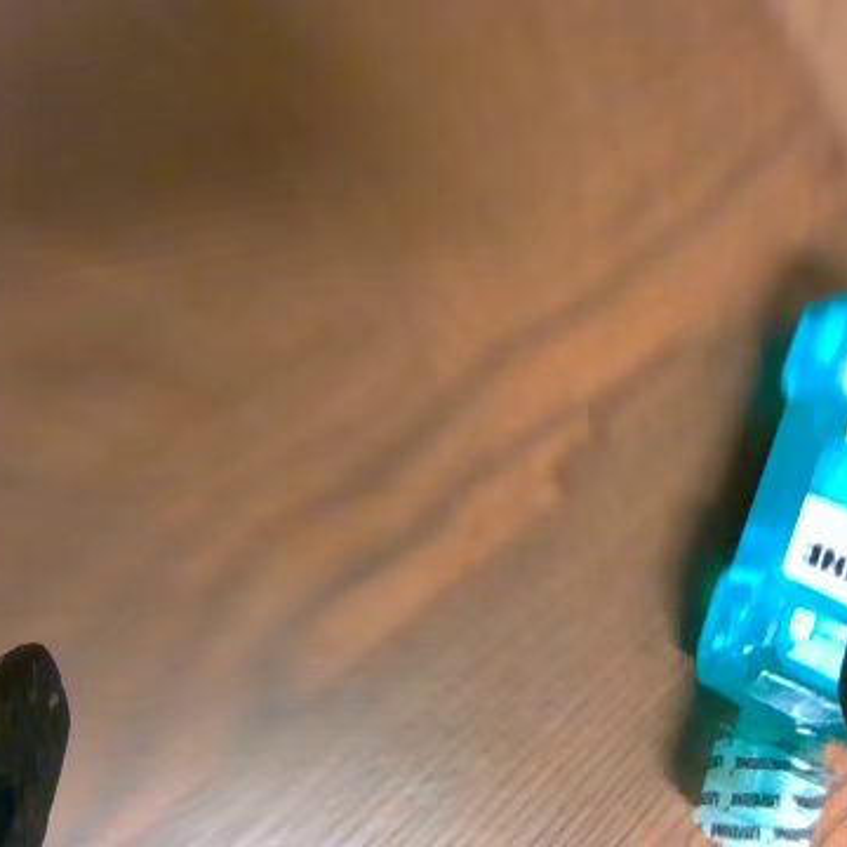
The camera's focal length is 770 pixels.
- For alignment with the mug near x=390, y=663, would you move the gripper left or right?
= Not in this picture
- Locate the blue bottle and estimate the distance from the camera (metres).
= x=838, y=554, 0.234 m
